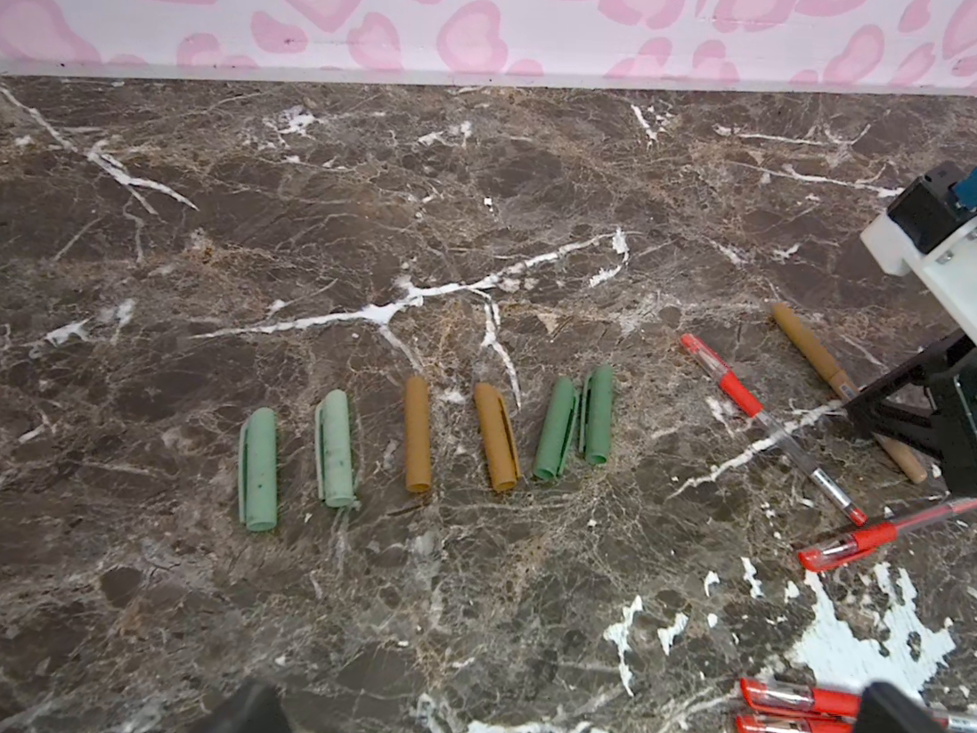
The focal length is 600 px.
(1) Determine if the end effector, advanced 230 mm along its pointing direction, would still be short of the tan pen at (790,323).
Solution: yes
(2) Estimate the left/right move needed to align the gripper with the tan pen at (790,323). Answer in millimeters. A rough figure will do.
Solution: right by 153 mm
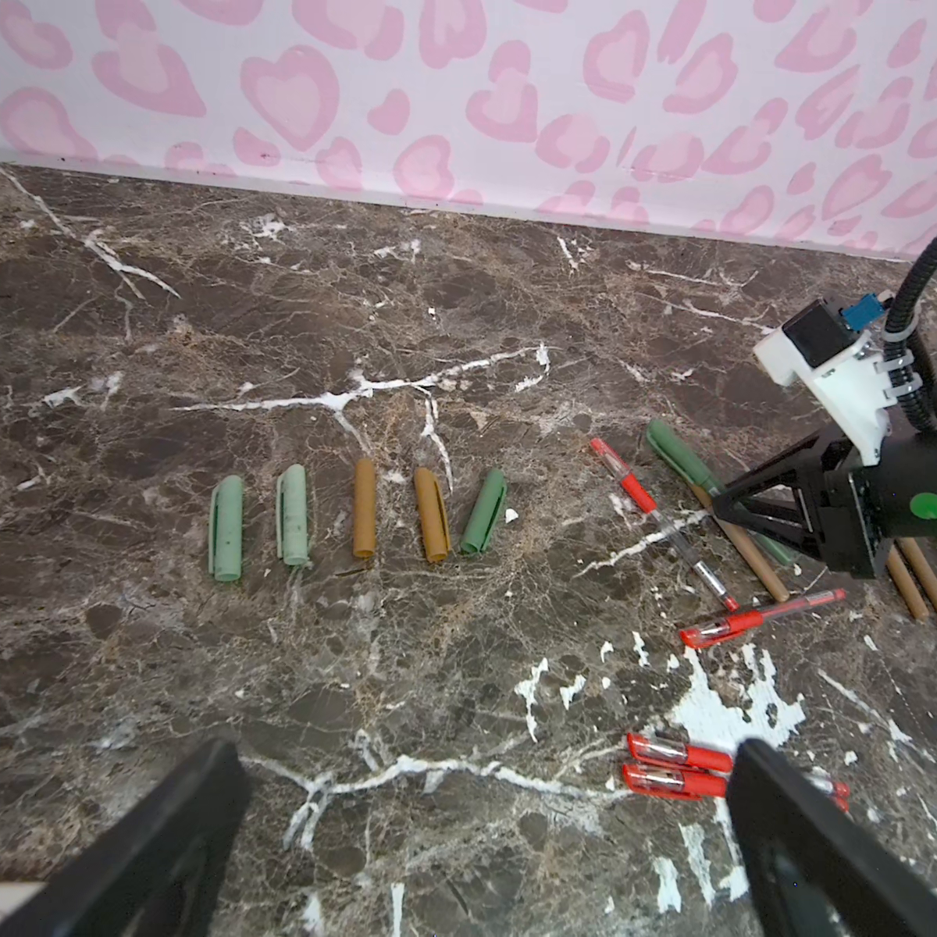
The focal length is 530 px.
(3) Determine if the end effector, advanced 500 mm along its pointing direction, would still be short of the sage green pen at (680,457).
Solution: no
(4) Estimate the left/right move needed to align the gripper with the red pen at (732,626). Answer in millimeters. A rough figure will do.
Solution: right by 170 mm
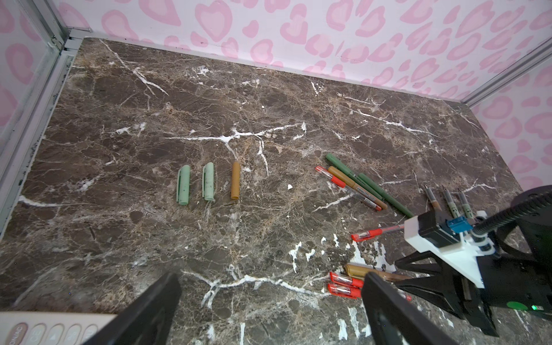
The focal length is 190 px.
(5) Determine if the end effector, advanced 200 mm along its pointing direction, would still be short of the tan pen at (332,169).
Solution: yes
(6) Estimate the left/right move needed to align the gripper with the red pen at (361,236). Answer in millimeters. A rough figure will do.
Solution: right by 162 mm
